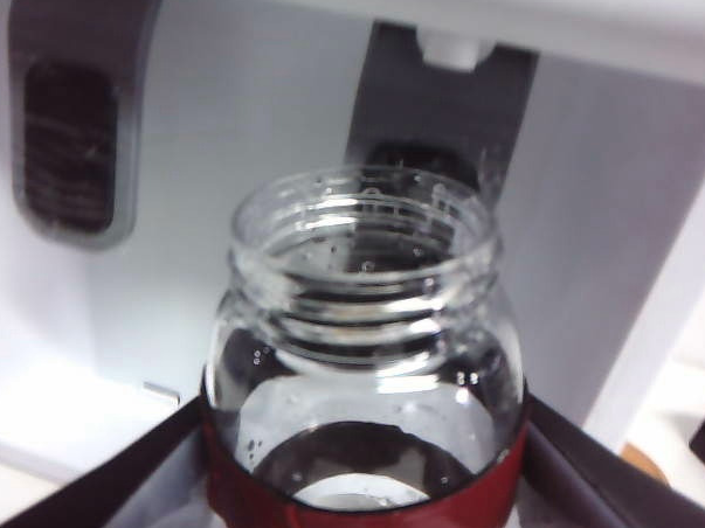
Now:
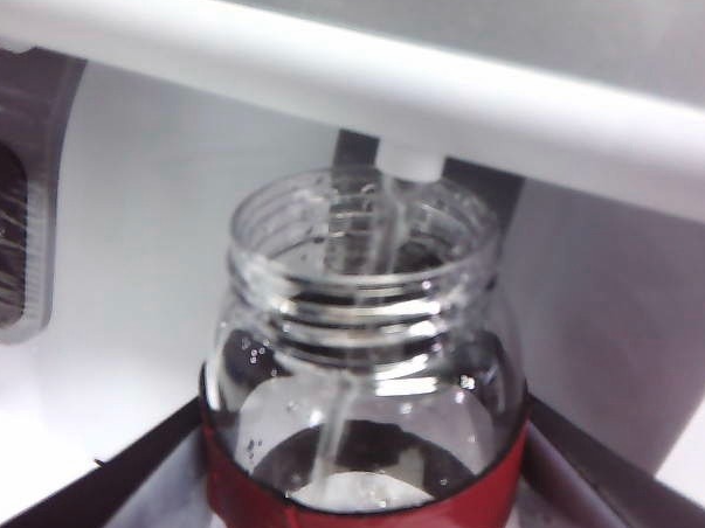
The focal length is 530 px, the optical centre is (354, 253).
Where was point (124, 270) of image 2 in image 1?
[194, 184]
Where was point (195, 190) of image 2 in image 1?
[263, 100]
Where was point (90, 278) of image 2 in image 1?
[161, 195]
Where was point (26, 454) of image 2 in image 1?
[86, 382]
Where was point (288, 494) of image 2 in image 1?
moved
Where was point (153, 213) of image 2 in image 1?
[224, 125]
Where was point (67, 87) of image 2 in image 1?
[153, 13]
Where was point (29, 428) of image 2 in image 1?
[89, 357]
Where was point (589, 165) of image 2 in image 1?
[600, 28]
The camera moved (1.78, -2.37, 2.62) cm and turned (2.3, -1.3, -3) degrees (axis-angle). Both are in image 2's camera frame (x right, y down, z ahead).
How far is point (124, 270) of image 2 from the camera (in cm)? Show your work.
In image 1: (194, 184)
Lens distortion: small
Without the rotation = (194, 184) rotated by (-2.3, 1.3, 3) degrees = (211, 198)
Parallax in x = 211 - 124 = 87 px
Pixels from centre = 211 - 354 = -143 px
Depth = (focal length * move right - pixels from centre * move ahead) / parallax = (530 * 1.78 - (-143) * 2.62) / 87 = (943.4 - (-374.66)) / 87 = 1318.06 / 87 = 15.2 cm
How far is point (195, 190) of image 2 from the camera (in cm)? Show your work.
In image 1: (263, 100)
Lens distortion: small
Without the rotation = (263, 100) rotated by (-2.3, 1.3, 3) degrees = (284, 119)
Parallax in x = 284 - 195 = 89 px
Pixels from centre = 284 - 354 = -70 px
Depth = (focal length * move right - pixels from centre * move ahead) / parallax = (530 * 1.78 - (-70) * 2.62) / 89 = (943.4 - (-183.4)) / 89 = 1126.8 / 89 = 12.7 cm
